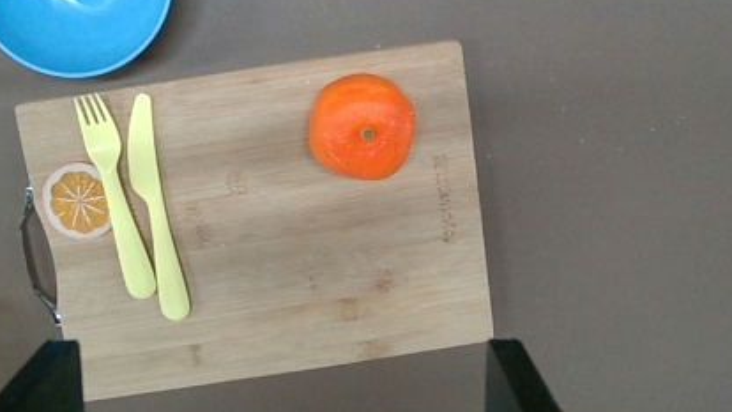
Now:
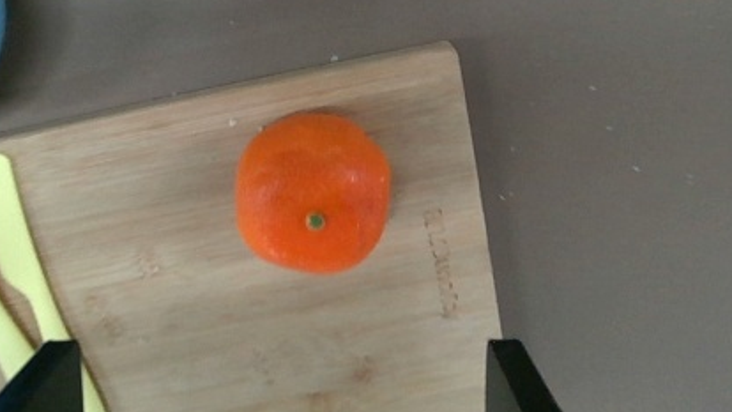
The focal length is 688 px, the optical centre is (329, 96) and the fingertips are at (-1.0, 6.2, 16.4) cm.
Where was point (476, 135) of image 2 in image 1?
[471, 104]
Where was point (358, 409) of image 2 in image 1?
[377, 314]
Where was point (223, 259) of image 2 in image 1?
[291, 183]
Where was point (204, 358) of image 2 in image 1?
[267, 263]
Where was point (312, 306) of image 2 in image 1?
[350, 226]
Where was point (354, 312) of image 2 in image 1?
[379, 233]
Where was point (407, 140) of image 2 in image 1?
[424, 103]
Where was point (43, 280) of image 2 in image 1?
[159, 191]
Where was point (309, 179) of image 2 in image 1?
[365, 106]
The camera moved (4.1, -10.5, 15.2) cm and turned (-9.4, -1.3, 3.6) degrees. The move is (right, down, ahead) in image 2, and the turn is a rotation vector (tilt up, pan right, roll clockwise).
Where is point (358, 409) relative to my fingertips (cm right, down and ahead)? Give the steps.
Same point in image 1: (377, 314)
Lens distortion: small
Without the rotation = (377, 314) rotated by (9.4, 1.3, -3.6) degrees = (400, 192)
Shift in y = 192 - 409 = -217 px
Pixels from centre = 192 - 96 = 96 px
Depth = (focal length × move down - pixels from centre × move ahead) / shift = (688 × (-10.5) - 96 × 15.2) / (-217) = (-7224 - 1459.2) / (-217) = -8683.2 / (-217) = 40.0 cm
Right of the camera ≈ 1.7 cm
Down from the camera ≈ 18.4 cm
From the fingertips = (right, down, depth) - fingertips = (1.7, 18.4, 40.0) - (-1.0, 6.2, 16.4) = (2.7, 12.2, 23.6) cm
Would the fingertips close on that exact spot? no
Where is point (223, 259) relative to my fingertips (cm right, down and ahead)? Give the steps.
Same point in image 1: (291, 183)
Lens distortion: small
Without the rotation = (291, 183) rotated by (9.4, 1.3, -3.6) degrees = (309, 71)
Shift in y = 71 - 259 = -188 px
Pixels from centre = 71 - 96 = -25 px
Depth = (focal length × move down - pixels from centre × move ahead) / shift = (688 × (-10.5) - (-25) × 15.2) / (-188) = (-7224 - (-380)) / (-188) = -6844 / (-188) = 36.4 cm
Right of the camera = (x - centre x) × depth / focal length = (223 - 329) × 36.4 / 688 = -5.6 cm
Down from the camera = (y - centre y) × depth / focal length = (259 - 96) × 36.4 / 688 = 8.6 cm
From the fingertips = (right, down, depth) - fingertips = (-5.6, 8.6, 36.4) - (-1.0, 6.2, 16.4) = (-4.6, 2.4, 20.0) cm
Would the fingertips close on that exact spot? no
